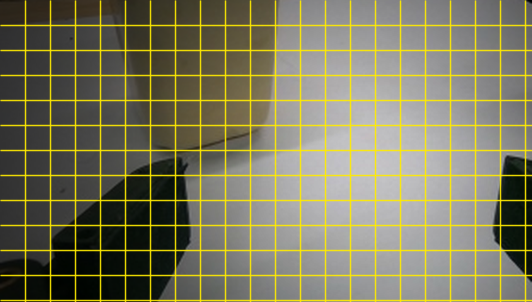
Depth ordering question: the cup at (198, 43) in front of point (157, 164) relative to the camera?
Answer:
Nope
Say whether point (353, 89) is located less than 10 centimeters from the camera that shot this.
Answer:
Nope
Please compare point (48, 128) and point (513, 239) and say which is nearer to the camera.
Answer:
Point (513, 239)
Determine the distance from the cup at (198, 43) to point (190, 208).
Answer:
Approx. 9.1 centimeters
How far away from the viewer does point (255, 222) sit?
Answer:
Approx. 21.2 centimeters
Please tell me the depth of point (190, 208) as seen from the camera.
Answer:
Approx. 21.7 centimeters
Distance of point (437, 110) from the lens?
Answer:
Approx. 30.1 centimeters
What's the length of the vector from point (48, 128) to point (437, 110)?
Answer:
Approx. 29.1 centimeters
